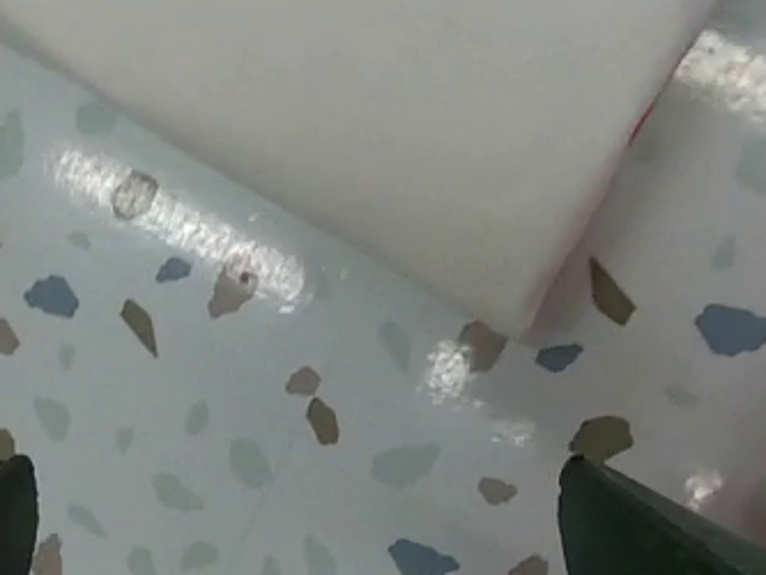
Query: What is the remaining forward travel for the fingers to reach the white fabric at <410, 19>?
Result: About 11.4 cm
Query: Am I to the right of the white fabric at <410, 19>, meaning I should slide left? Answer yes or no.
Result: No
